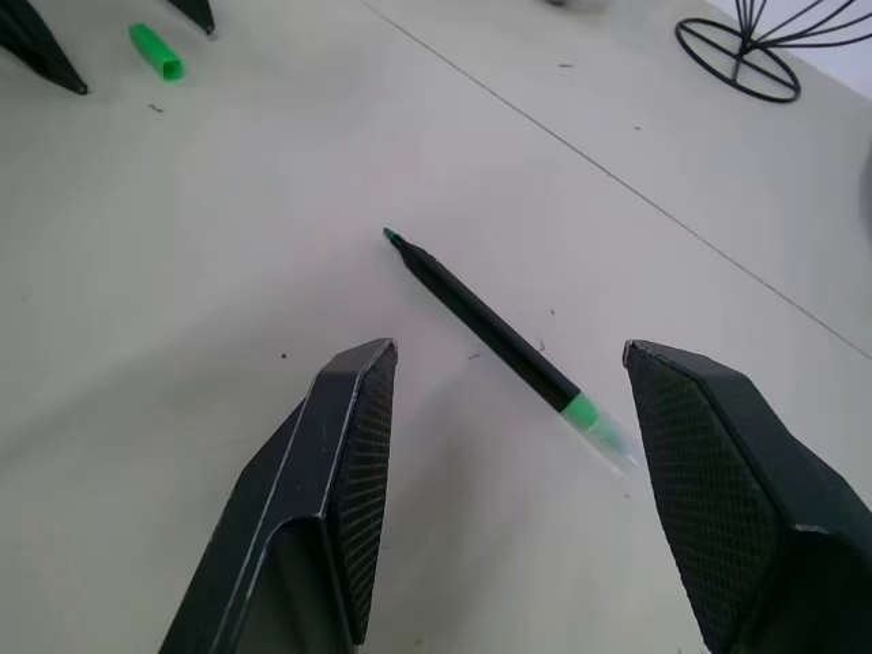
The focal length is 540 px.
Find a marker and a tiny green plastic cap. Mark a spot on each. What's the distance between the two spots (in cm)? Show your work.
Marker: pixel (534, 368), depth: about 21.6 cm
Tiny green plastic cap: pixel (150, 44), depth: about 24.8 cm
Gap in the image plane: about 22.9 cm
Depth gap = 24.8 - 21.6 = 3.2 cm
Distance = sqrt(gap in the image plane^2 + depth gap^2) = sqrt(22.9^2 + 3.2^2) = 23.1 cm
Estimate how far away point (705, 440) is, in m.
0.070
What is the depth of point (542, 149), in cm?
33.2
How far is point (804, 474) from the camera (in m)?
0.060
